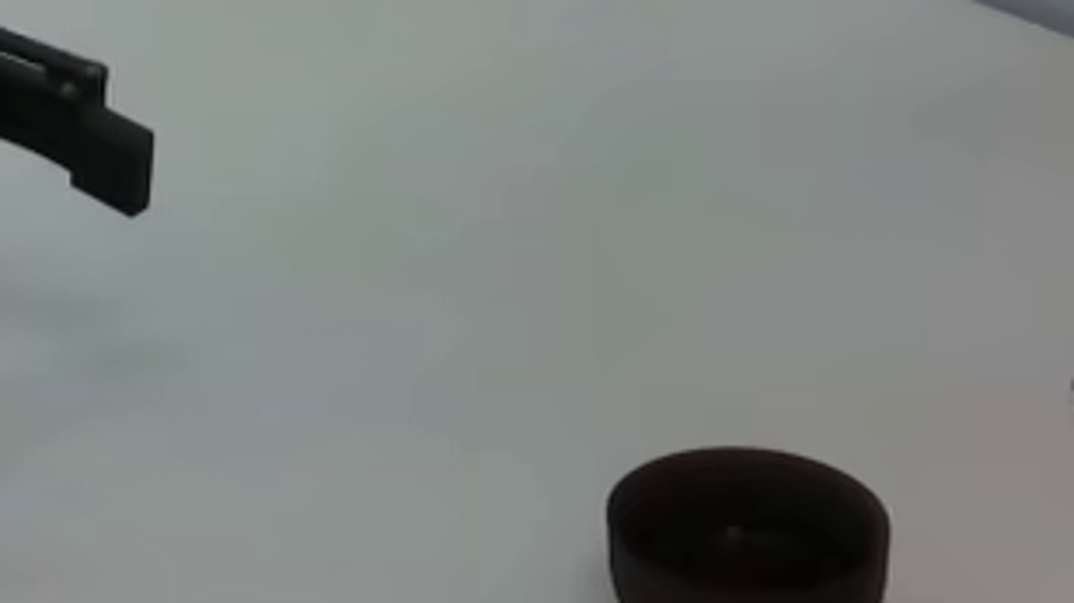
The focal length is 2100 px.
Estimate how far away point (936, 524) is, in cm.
44.7
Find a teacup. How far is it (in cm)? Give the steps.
Location: (744, 566)
Edges: (611, 569), (887, 569)
Span in the image = 887 - 611 = 276 px
Actual span: about 4.9 cm
Depth = focal length * actual span / span in the image = 2100 * 4.9 / 276 = 37.3 cm
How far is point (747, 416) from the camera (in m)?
0.495
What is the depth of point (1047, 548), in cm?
43.7
